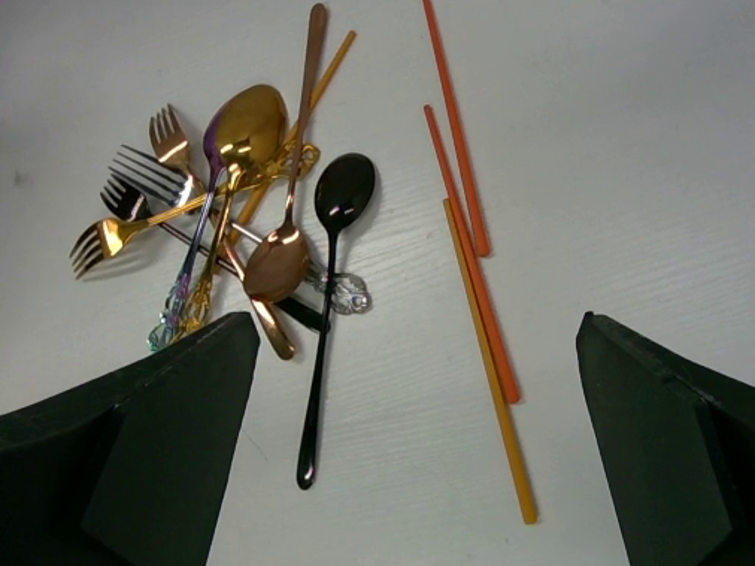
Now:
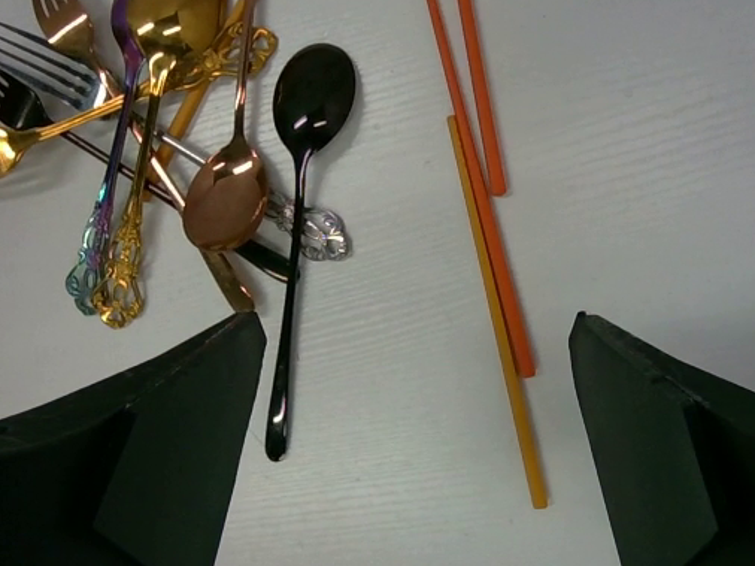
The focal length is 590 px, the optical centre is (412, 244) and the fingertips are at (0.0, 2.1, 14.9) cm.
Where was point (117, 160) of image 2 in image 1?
[197, 242]
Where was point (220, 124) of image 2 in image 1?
[274, 214]
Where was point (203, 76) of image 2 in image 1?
[265, 179]
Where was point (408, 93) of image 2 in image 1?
[414, 185]
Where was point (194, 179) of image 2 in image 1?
[253, 253]
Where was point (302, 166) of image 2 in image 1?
[334, 241]
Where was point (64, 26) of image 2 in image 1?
[171, 149]
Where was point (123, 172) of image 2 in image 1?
[200, 251]
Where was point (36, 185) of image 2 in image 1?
[135, 266]
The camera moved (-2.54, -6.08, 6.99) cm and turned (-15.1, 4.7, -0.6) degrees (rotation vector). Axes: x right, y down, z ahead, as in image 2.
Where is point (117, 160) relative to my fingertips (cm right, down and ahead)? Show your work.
Match in image 1: (197, 242)
Lens distortion: small
Without the rotation = (197, 242) rotated by (15.1, -4.7, 0.6) degrees = (132, 77)
Shift in y = 77 - 160 = -83 px
Pixels from centre = 77 - 244 = -167 px
Depth = (focal length · move down - pixels from centre · move ahead) / shift = (590 · (-6.08) - (-167) · 6.99) / (-83) = (-3587.2 - (-1167.33)) / (-83) = -2419.87 / (-83) = 29.2 cm
Right of the camera ≈ -14.8 cm
Down from the camera ≈ -4.2 cm
Offset = (right, down, depth) - fingertips = (-14.8, -4.2, 29.2) - (0.0, 2.1, 14.9) = (-14.8, -6.3, 14.3) cm
Between the fingers? no
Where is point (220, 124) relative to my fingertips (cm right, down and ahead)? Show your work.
Match in image 1: (274, 214)
Lens distortion: small
Without the rotation = (274, 214) rotated by (15.1, -4.7, 0.6) degrees = (214, 47)
Shift in y = 47 - 124 = -77 px
Pixels from centre = 47 - 244 = -197 px
Depth = (focal length · move down - pixels from centre · move ahead) / shift = (590 · (-6.08) - (-197) · 6.99) / (-77) = (-3587.2 - (-1377.03)) / (-77) = -2210.17 / (-77) = 28.7 cm
Right of the camera = (x - centre x) · depth / focal length = (220 - 412) · 28.7 / 590 = -9.3 cm
Down from the camera = (y - centre y) · depth / focal length = (124 - 244) · 28.7 / 590 = -5.8 cm
Offset = (right, down, depth) - fingertips = (-9.3, -5.8, 28.7) - (0.0, 2.1, 14.9) = (-9.3, -7.9, 13.8) cm
Between the fingers? no
